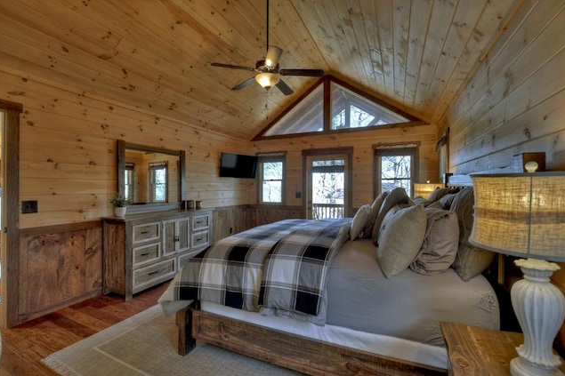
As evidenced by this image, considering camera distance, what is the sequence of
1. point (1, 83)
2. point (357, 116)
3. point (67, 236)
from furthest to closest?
point (357, 116), point (67, 236), point (1, 83)

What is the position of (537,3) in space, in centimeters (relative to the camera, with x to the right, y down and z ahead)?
(131, -95, 132)

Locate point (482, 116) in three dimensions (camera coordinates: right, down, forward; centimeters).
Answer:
(168, -61, 216)

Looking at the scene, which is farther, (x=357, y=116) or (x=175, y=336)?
(x=357, y=116)

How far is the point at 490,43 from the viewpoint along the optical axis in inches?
74.4

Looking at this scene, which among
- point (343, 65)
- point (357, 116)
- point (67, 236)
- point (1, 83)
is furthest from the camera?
point (357, 116)

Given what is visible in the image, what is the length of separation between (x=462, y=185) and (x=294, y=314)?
2.24 meters

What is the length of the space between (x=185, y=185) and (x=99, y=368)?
3.03 m

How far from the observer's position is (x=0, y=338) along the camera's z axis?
229 cm

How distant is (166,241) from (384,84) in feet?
13.3

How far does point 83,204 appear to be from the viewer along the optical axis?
10.1 ft

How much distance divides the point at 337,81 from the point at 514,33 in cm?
372

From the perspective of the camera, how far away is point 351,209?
518 centimetres

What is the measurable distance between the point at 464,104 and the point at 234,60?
2.90 meters

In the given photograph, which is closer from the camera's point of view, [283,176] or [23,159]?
[23,159]

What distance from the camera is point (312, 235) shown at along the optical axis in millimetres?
2133

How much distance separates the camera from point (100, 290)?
3212mm

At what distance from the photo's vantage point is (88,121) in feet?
10.3

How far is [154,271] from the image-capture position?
3399 millimetres

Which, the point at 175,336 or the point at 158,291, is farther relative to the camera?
the point at 158,291

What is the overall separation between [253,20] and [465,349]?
3.58m

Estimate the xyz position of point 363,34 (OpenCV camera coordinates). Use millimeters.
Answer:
(894, -1699, 2835)

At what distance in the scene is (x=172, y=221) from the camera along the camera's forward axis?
144 inches
